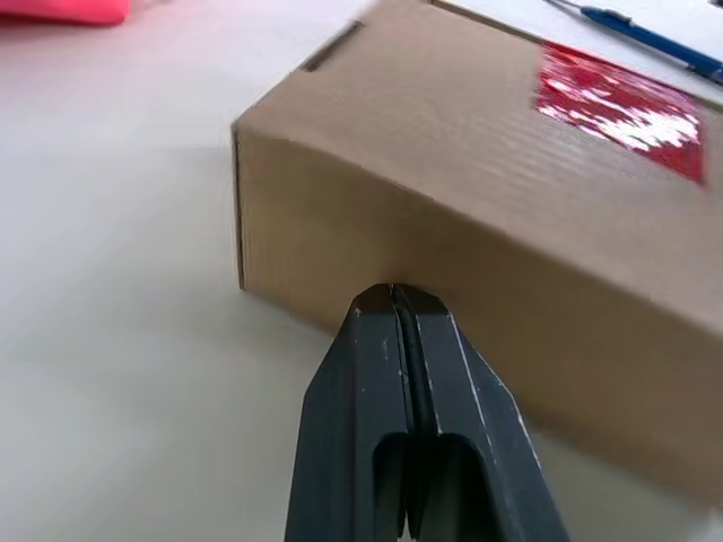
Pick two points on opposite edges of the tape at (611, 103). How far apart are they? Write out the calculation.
Actual size ≈ 4.6 cm
Endpoints: (540, 71), (700, 143)
Apparent size = sqrt((700 - 540)^2 + (143 - 71)^2) = 175 px
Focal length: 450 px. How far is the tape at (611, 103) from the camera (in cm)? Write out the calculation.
Depth = focal length * actual size / apparent size = 450 * 4.6 / 175 = 11.8 cm
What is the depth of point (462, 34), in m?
0.133
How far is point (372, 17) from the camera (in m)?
0.129
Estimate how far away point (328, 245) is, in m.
0.096
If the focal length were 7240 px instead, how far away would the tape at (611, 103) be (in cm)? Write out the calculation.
Depth = focal length * actual size / apparent size = 7240 * 4.6 / 175 = 190.3 cm
